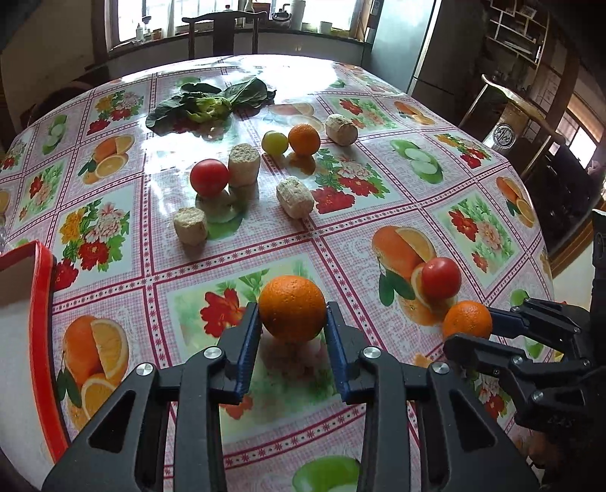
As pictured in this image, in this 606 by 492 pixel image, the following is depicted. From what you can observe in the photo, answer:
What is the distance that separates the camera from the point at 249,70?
12.81 inches

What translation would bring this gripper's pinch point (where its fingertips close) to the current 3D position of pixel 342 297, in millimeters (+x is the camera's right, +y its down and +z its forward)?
(34, -3, 18)

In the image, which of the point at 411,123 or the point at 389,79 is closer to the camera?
the point at 411,123

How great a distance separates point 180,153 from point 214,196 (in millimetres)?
84

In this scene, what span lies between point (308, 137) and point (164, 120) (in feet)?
0.63

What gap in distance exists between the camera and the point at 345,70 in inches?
15.69

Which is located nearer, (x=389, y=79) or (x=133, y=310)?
(x=133, y=310)

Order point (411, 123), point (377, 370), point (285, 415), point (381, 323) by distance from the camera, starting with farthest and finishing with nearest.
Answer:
point (411, 123) → point (381, 323) → point (285, 415) → point (377, 370)

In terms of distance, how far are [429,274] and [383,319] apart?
0.05m

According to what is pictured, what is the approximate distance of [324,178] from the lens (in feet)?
0.71

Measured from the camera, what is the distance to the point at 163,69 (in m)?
0.28

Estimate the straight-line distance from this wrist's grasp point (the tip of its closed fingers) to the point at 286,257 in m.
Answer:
0.04

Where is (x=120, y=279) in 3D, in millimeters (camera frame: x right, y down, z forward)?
(-121, 22, 132)

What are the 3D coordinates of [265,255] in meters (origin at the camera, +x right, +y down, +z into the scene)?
(-0.018, 0.005, 0.160)

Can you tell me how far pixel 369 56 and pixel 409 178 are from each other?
167.2 cm

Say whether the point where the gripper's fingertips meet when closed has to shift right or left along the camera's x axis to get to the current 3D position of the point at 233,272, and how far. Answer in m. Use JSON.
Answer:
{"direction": "left", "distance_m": 0.038}

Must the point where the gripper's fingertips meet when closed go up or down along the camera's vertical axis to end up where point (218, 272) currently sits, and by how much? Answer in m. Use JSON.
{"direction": "up", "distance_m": 0.019}

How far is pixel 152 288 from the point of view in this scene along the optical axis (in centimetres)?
13.4

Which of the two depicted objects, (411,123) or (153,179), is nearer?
(153,179)

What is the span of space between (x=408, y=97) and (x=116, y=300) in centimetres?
59.6

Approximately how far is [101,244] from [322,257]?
17.9 centimetres

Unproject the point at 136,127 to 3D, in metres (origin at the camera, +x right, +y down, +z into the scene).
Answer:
(-0.208, -0.163, 0.233)

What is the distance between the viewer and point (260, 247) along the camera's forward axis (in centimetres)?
16.3

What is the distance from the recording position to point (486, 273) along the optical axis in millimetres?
176

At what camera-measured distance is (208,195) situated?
17.8cm

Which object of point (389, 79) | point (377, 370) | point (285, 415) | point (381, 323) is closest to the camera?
point (377, 370)

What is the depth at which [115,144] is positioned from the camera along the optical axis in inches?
8.46
